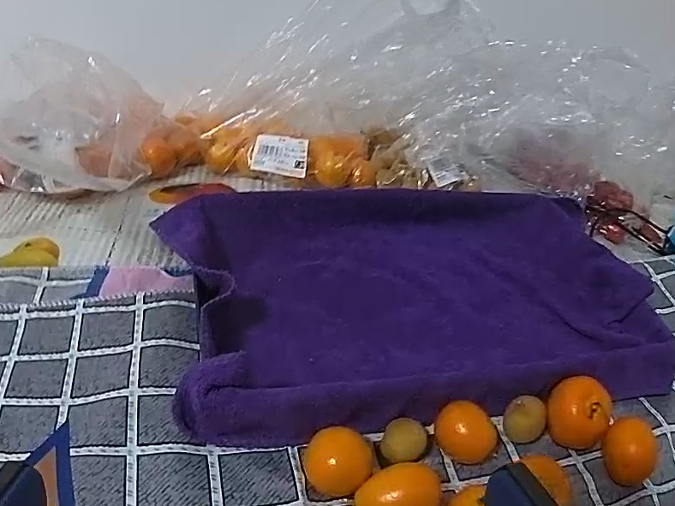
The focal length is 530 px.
Please work out how wide the round fruit at pixel <340, 457> is. (in m) Round it. Use a full sentence.
Width-wise, the round fruit at pixel <340, 457> comes in at 0.03 meters.
what is distance of the orange at pixel <463, 431> to the camera
(in m) Round it. Use a full sentence.
The range from the camera to the orange at pixel <463, 431> is 0.26 meters.
How far from the round fruit at pixel <340, 457> is the orange at pixel <463, 431> in m? Round it. Use a full sentence.
The Euclidean distance from the orange at pixel <463, 431> to the round fruit at pixel <340, 457> measures 0.07 meters.
